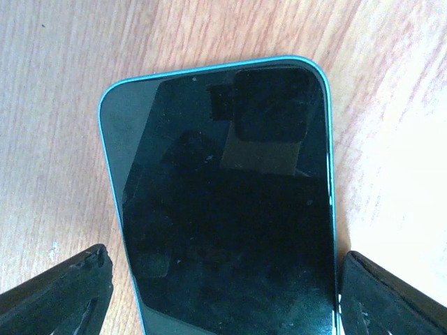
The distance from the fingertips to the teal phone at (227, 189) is 1.0 inches.
